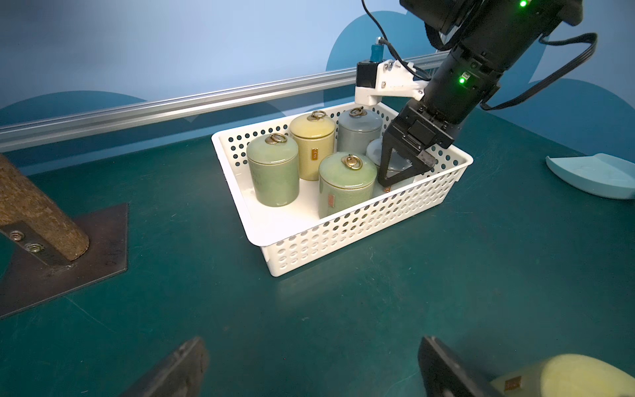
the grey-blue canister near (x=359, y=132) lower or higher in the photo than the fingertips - higher
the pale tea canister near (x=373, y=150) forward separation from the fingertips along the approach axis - 259 mm
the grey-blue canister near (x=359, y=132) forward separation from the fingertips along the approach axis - 333 mm
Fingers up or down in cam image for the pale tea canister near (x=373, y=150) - up
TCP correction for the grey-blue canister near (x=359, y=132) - right 78 mm, up 35 mm
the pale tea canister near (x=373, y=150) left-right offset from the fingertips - right 86 mm
